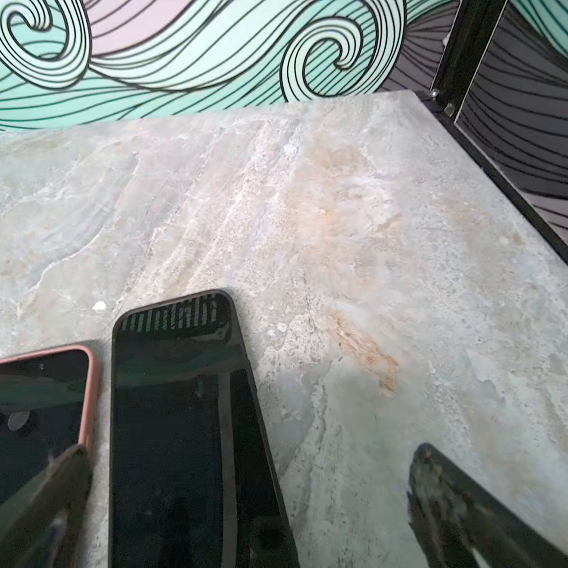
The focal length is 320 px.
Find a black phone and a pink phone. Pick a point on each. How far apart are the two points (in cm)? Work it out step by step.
Black phone: pixel (195, 495), depth ≈ 13.7 cm
Pink phone: pixel (24, 403), depth ≈ 16.6 cm
Gap across the image ≈ 9.7 cm
Depth gap = 16.6 − 13.7 = 2.9 cm
Straight-line distance = √(gap across the image² + depth gap²) = √(9.7² + 2.9²) = 10.1 cm
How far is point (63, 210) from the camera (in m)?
0.281
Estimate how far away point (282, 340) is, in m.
0.192
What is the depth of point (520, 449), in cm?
15.1
